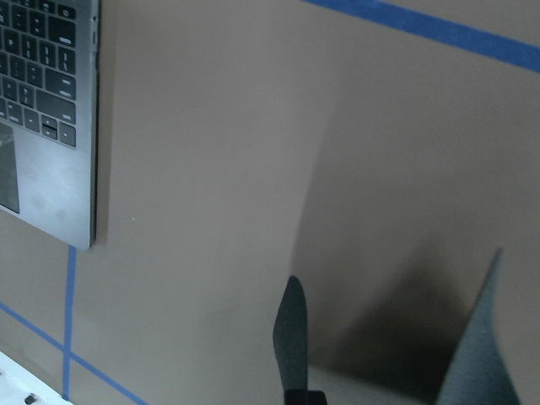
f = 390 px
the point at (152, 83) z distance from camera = 26.6 centimeters.
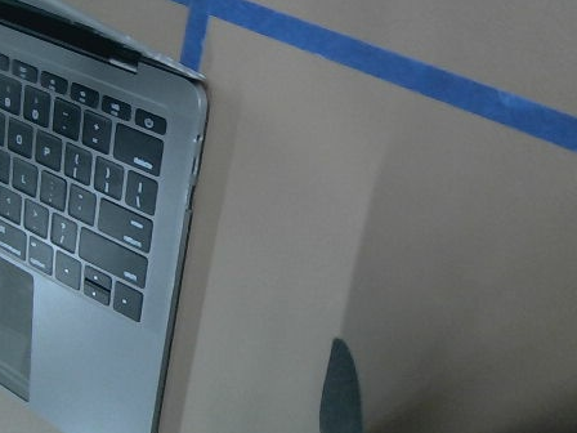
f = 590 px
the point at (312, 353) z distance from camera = 25.0 centimeters.
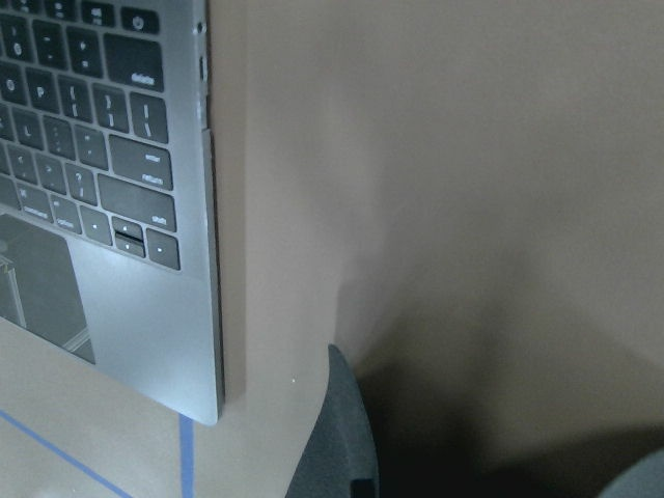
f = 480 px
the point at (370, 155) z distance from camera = 15.2 centimeters.
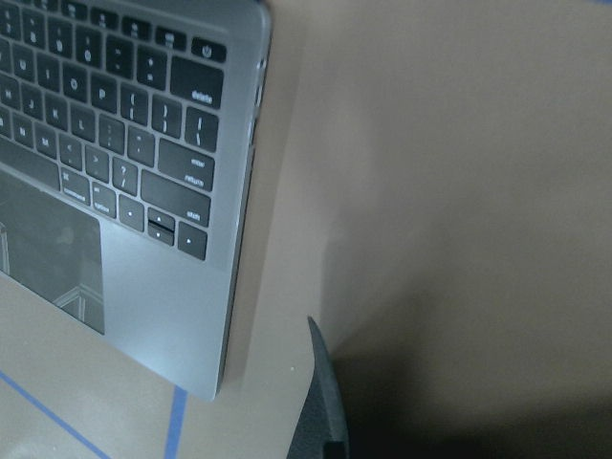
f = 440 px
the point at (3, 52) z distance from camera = 22.7 centimeters.
